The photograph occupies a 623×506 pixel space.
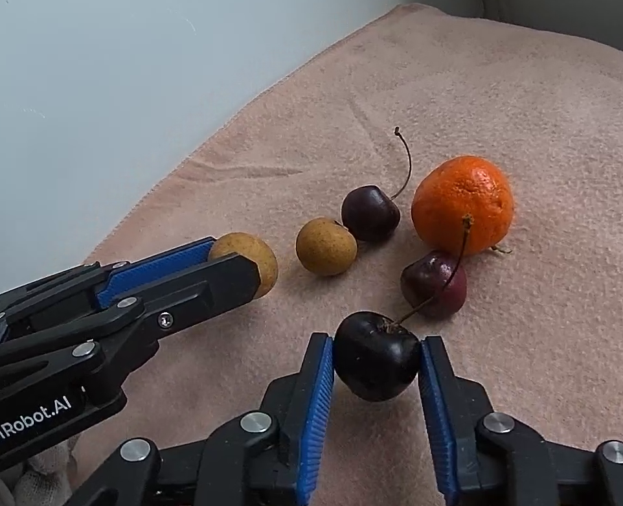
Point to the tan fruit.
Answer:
[256, 258]

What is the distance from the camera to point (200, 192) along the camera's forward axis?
0.251 meters

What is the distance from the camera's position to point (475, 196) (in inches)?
5.10

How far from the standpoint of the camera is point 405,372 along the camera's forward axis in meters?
0.107

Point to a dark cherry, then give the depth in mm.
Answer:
(377, 365), 108 mm

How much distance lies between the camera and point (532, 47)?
0.211m

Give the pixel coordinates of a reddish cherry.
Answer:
[433, 284]

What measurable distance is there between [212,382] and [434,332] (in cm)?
9.7

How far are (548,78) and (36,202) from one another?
323 millimetres

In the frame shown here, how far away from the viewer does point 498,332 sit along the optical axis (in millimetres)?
129

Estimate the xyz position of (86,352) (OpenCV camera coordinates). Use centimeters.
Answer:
(-5.8, 2.5, 8.8)

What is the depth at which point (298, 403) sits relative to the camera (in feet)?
0.287

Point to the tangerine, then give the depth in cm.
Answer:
(463, 207), 13.0 cm

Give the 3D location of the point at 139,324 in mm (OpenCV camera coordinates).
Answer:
(-52, 21, 110)

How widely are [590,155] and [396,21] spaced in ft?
0.716

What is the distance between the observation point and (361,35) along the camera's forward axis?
0.296 metres

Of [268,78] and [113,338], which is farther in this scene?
[268,78]

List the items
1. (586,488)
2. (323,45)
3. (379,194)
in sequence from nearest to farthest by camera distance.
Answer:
1. (586,488)
2. (379,194)
3. (323,45)

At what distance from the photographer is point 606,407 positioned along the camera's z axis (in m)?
0.095

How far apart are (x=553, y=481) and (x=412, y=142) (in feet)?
0.588

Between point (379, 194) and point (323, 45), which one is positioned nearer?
point (379, 194)
